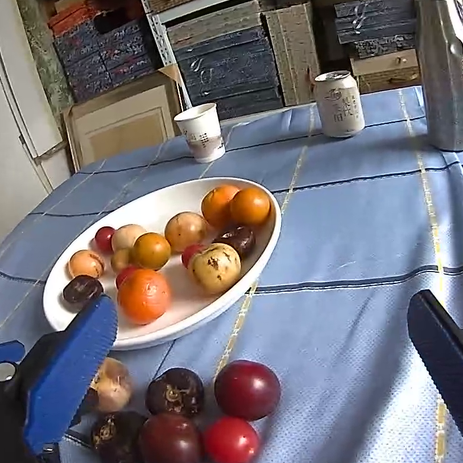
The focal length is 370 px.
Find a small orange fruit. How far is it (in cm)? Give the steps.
Location: (249, 207)
Edge pixels: (230, 206), (270, 206)
Span in the image = 270 − 230 = 40 px
True span ≈ 3.8 cm
Depth = focal length × true span ÷ span in the image = 370 × 3.8 ÷ 40 = 35.1 cm
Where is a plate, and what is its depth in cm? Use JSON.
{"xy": [144, 207], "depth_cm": 44.4}
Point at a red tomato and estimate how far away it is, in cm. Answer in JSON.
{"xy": [230, 440], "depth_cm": 16.4}
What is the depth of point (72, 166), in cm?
165.6
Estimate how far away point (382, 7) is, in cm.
115.8
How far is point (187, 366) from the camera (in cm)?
24.6
